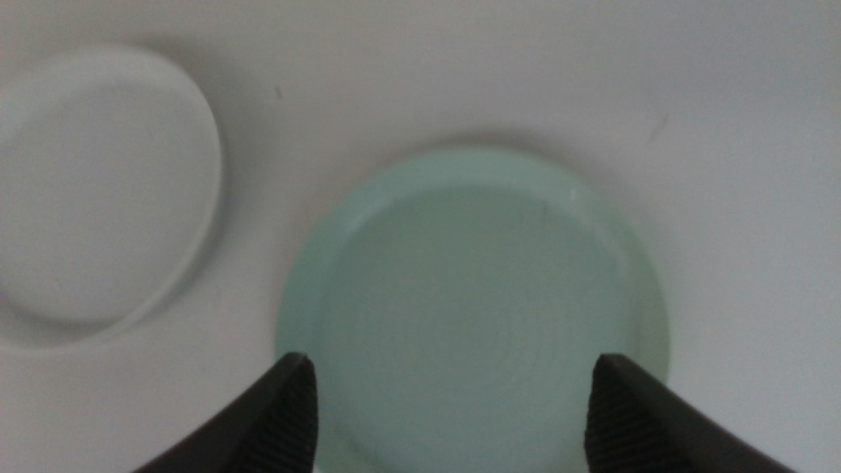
Distance from the claw tips to the pale mint-green shallow bowl at (475, 280) is estimated at 7.3 in.
